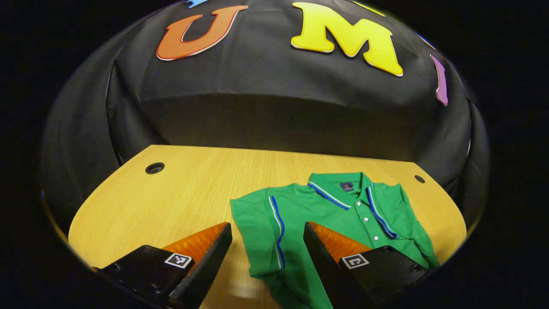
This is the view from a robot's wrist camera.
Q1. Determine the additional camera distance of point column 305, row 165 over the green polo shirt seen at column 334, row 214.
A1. 6.0 in

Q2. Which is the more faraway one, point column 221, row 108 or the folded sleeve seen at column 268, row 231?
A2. Point column 221, row 108

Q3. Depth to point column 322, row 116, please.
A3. 12.5 in

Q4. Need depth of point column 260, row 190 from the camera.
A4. 10.4 in

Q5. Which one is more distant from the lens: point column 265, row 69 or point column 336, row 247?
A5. Point column 265, row 69

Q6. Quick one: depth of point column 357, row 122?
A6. 12.5 in

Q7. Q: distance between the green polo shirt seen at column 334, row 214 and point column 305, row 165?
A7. 7.0 in

